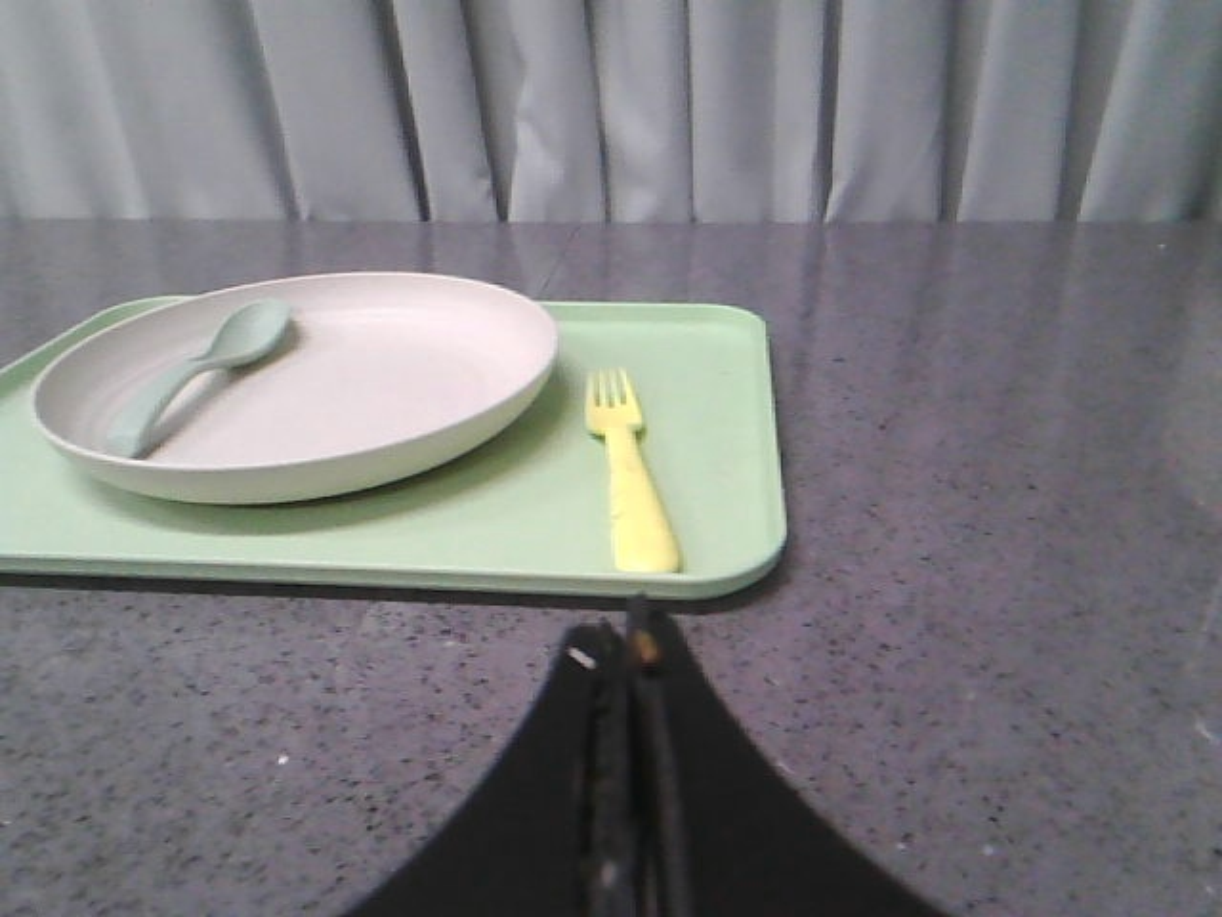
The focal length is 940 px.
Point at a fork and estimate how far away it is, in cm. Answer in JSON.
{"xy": [642, 535], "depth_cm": 32.7}
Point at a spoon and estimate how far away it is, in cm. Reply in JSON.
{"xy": [249, 335], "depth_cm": 49.3}
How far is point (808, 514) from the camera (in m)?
0.353
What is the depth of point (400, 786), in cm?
24.3
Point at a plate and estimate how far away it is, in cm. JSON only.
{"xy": [401, 371], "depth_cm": 48.3}
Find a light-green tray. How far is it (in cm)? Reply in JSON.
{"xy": [506, 520], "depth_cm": 35.3}
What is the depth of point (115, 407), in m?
0.438
